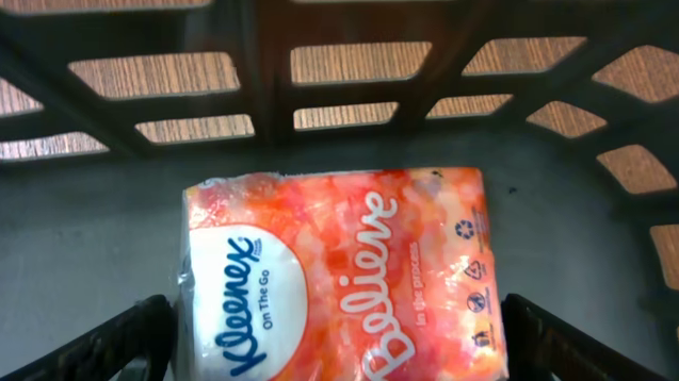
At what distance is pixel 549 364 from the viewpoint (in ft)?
0.26

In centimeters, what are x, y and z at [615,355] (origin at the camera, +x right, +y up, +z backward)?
(5.1, -3.0, -6.3)

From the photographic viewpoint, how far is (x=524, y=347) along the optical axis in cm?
8.7

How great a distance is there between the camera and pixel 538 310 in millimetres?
83

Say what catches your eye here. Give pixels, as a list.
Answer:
- grey basket [264,95]

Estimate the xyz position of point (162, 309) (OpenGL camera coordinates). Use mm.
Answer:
(-49, -33, -95)

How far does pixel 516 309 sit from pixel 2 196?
171 millimetres

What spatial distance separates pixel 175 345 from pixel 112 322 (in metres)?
0.03

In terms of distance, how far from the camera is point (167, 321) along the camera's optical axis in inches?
3.88

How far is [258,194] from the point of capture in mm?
83

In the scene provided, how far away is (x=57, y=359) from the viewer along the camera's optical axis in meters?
0.06

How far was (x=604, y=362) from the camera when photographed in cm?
6.3

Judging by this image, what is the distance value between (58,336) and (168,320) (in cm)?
5.1

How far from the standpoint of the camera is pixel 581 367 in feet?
0.22

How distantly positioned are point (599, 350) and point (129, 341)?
3.94 inches
